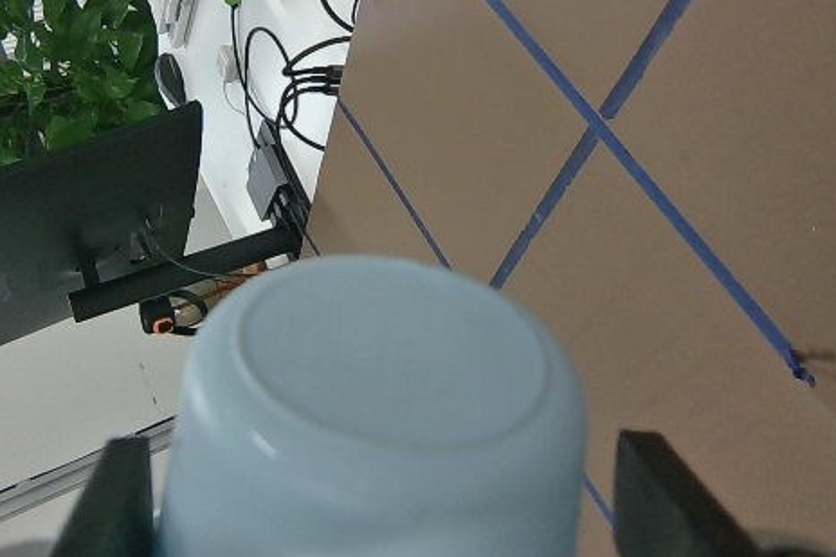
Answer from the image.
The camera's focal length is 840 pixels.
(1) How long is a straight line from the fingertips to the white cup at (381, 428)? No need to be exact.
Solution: Around 51 millimeters
